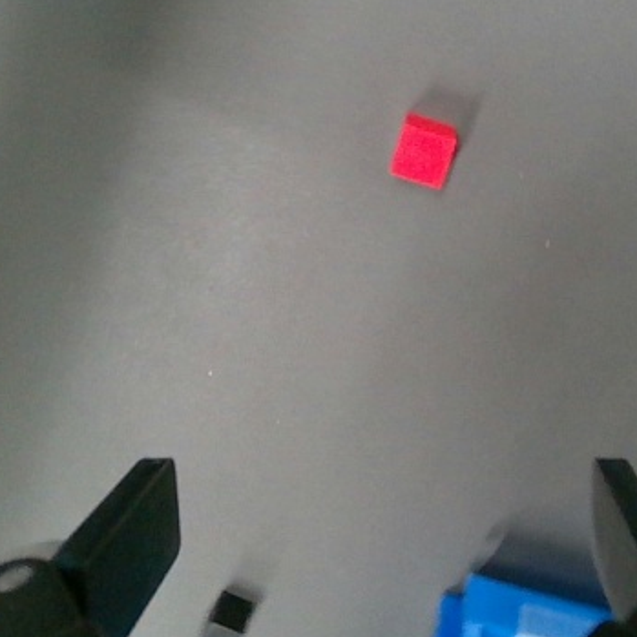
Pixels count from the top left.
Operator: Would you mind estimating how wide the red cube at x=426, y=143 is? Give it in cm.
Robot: ~3.8 cm
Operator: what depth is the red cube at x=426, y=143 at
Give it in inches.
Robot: ~18.6 in
